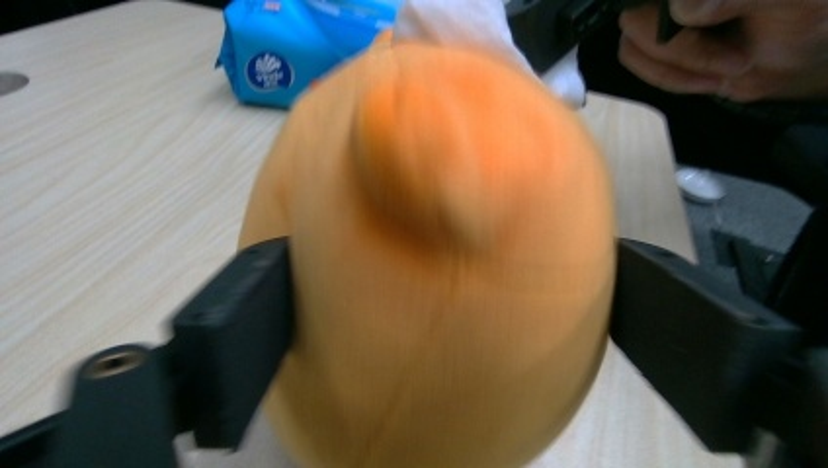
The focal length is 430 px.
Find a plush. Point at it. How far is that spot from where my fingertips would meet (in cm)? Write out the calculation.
Where the fingertips would meet: at (450, 262), depth ≈ 11.4 cm
Plush: at (432, 190), depth ≈ 7.0 cm
Forward = object depth - fingertip depth = 7.0 - 11.4 = -4.4 cm
Right of the fingertips ≈ -0.7 cm
Down from the fingertips ≈ -1.5 cm
Distance = √(forward² + right² + down²) = √((-4.4)² + (-0.7)² + (-1.5)²) = 4.7 cm
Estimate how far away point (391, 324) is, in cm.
7.5
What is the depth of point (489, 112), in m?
0.075
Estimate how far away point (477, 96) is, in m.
0.076
